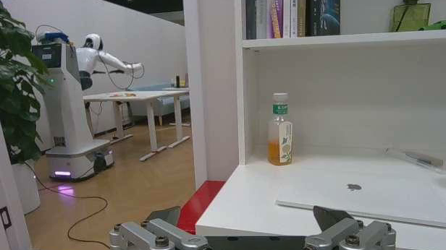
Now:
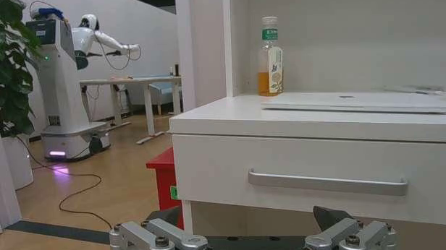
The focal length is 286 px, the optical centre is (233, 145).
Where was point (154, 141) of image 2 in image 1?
[157, 156]
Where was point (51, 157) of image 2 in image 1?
[56, 176]
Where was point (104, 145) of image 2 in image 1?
[108, 163]
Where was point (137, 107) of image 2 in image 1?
[139, 117]
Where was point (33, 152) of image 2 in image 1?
[38, 171]
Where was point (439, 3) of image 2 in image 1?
[438, 74]
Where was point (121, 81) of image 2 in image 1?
[125, 98]
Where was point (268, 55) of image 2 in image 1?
[278, 130]
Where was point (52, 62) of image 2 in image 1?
[58, 85]
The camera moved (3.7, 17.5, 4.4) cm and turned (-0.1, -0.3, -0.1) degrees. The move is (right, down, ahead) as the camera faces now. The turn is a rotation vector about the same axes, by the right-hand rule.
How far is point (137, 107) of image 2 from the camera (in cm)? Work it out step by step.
In image 1: (139, 117)
Lens distortion: small
With the camera's turn undone = (139, 117) rotated by (0.1, 0.3, 0.1) degrees = (141, 116)
Parallax in y = 116 − 107 = 9 px, too small to triangulate
Depth by eye ≈ 507.4 cm
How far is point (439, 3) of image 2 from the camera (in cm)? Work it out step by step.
In image 1: (438, 74)
Lens distortion: small
With the camera's turn undone = (438, 74) rotated by (0.1, 0.3, 0.1) degrees = (440, 74)
Parallax in y = 74 − 3 = 71 px
Pixels from centre = 74 − 145 = -71 px
Depth = (focal length × move down − pixels from centre × move ahead) ÷ parallax = (286 × 17.5 − (-71) × 4.4) ÷ 71 = (5005 − (-312.4)) ÷ 71 = 5317.4 ÷ 71 = 74.9 cm
